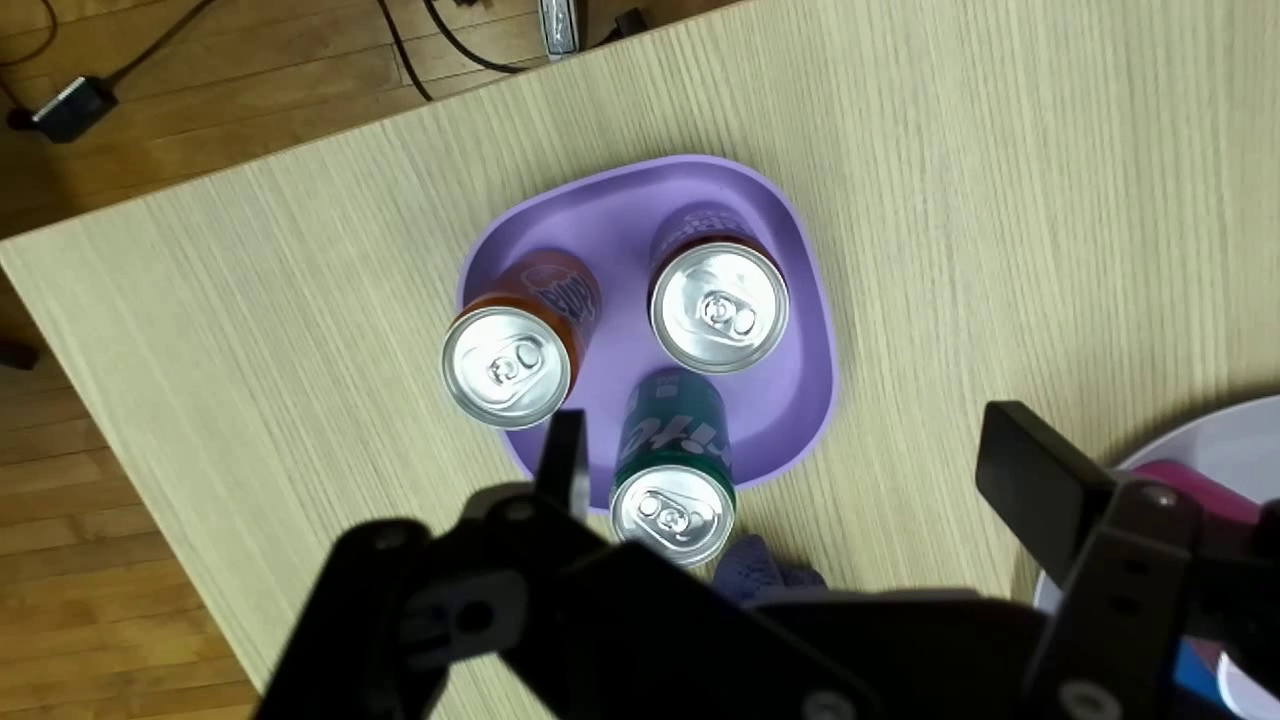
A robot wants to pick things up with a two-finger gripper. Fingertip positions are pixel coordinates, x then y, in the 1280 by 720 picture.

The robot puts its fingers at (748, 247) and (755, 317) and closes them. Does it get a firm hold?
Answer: No

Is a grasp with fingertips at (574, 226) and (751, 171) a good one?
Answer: No

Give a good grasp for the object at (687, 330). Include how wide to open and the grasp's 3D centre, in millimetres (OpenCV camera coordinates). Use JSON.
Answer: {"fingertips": [[629, 307], [804, 269]], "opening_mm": 76, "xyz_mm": [29, -27, 313]}

